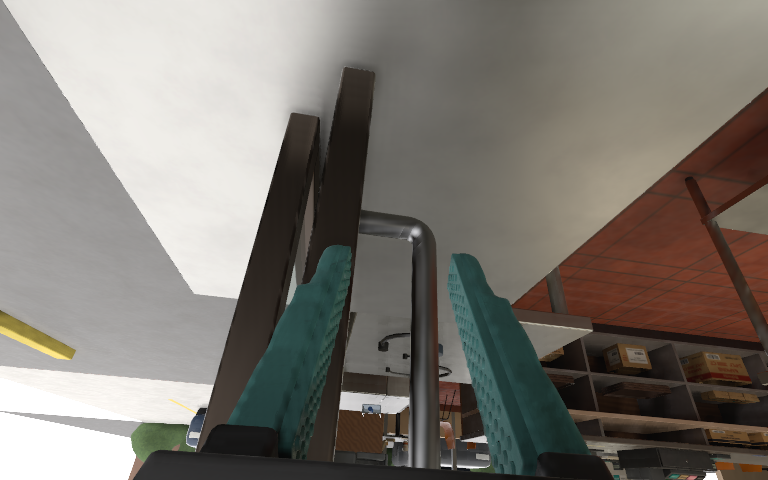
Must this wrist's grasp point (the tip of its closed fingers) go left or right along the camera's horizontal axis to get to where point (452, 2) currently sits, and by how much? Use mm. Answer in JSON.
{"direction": "right", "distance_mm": 43}

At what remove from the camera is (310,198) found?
40.7 cm

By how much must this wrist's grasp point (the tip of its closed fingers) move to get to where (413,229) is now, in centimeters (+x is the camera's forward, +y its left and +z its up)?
(8.2, -1.2, 1.9)

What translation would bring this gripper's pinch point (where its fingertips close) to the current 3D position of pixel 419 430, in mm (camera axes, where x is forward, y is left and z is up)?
(19, -11, -82)

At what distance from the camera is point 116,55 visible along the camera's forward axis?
326 millimetres

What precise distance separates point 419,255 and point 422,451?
109mm

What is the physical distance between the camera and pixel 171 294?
3.272 meters

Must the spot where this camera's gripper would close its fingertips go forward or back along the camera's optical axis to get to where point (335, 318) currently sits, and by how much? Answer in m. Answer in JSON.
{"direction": "back", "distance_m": 0.045}

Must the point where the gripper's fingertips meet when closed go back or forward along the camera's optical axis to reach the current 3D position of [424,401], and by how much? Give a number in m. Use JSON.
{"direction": "forward", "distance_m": 0.026}

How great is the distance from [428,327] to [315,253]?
0.076 metres

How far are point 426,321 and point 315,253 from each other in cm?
7.4

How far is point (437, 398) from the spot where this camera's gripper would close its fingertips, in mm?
79

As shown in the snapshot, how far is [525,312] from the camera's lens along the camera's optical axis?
0.952 m

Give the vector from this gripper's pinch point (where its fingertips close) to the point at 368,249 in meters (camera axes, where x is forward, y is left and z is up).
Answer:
(0.411, 0.031, -0.003)

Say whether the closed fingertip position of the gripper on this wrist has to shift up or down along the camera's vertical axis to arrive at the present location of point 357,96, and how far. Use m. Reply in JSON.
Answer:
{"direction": "up", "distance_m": 0.122}

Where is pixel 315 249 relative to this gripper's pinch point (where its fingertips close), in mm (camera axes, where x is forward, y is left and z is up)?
(49, 46, 6)

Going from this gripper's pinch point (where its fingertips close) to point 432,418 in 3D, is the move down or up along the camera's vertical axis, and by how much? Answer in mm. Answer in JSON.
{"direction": "down", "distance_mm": 78}

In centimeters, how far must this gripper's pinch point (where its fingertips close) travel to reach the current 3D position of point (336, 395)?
6.9

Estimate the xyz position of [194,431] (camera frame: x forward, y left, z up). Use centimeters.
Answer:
(843.5, 421.5, -426.0)

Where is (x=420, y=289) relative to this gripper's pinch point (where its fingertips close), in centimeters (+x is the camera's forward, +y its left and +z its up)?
(5.9, -1.5, -1.8)
